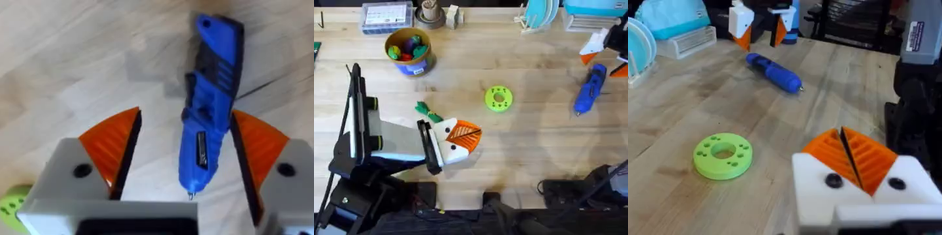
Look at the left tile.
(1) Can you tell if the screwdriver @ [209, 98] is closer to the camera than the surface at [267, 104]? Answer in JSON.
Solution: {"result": true}
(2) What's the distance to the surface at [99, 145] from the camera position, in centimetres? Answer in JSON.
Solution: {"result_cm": 14.6}
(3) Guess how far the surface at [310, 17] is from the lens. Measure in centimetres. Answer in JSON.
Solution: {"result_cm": 21.5}
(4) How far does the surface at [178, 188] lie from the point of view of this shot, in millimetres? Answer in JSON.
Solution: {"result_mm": 342}
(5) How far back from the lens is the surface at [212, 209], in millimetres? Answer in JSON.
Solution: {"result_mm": 356}
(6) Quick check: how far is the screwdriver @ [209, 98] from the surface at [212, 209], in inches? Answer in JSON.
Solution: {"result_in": 8.1}
